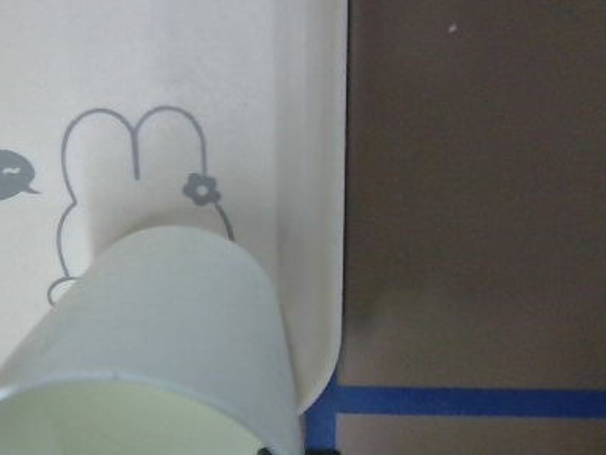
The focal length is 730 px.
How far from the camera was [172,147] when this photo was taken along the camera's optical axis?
0.680 feet

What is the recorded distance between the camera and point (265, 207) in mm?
213

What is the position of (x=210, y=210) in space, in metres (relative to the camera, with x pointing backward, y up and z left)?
(-0.213, 0.005, 0.027)

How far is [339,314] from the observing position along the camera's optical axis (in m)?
0.217

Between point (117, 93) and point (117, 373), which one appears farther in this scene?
point (117, 93)

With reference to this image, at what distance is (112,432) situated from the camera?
0.625 feet

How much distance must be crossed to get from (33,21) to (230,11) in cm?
5.4

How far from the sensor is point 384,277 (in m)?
0.222

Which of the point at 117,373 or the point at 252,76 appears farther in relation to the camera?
the point at 252,76

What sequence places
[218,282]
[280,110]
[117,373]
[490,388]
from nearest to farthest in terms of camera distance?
[117,373]
[218,282]
[280,110]
[490,388]

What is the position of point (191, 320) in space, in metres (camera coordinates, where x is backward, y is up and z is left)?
(-0.158, -0.020, 0.024)

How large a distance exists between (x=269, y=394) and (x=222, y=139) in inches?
3.24

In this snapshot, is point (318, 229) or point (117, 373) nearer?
point (117, 373)

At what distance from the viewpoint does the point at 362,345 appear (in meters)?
0.229

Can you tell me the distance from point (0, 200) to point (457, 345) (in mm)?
145

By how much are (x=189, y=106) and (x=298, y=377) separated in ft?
0.293

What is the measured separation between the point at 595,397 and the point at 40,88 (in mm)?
192

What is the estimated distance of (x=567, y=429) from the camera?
0.238m

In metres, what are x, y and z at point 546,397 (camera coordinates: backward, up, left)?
(-0.235, -0.053, -0.076)

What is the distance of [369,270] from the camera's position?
0.726ft

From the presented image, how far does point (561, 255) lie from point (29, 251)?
0.159 meters

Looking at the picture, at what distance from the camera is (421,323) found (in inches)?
8.93

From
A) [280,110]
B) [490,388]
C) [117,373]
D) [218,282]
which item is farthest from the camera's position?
[490,388]
